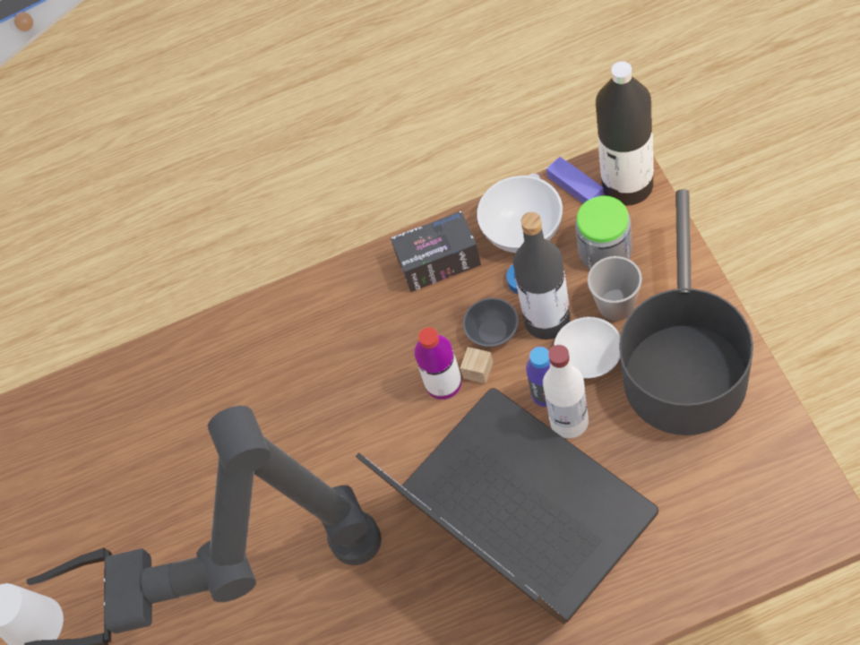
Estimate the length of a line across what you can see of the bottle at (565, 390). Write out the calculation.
True size ≈ 5.8 cm
Endpoints: (544, 394), (583, 388)
Size in the image = √((583 − 544)² + (394 − 388)²) = 39 px
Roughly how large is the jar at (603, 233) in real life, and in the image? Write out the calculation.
True size ≈ 10.0 cm
Endpoints: (599, 196), (606, 257)
Size in the image = √((606 − 599)² + (257 − 196)²) = 61 px
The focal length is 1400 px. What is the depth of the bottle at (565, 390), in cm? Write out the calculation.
Depth = focal length × true size ÷ size in the image = 1400 × 5.8 ÷ 39 = 208.2 cm
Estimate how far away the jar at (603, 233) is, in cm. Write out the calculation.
Depth = focal length × true size ÷ size in the image = 1400 × 10.0 ÷ 61 = 229.5 cm
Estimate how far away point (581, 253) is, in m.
2.313
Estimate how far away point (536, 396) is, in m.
2.207
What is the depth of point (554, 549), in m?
2.100
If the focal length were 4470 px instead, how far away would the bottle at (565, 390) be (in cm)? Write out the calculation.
Depth = focal length × true size ÷ size in the image = 4470 × 5.8 ÷ 39 = 664.8 cm
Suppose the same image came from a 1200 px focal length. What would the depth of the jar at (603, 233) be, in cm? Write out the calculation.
Depth = focal length × true size ÷ size in the image = 1200 × 10.0 ÷ 61 = 196.7 cm
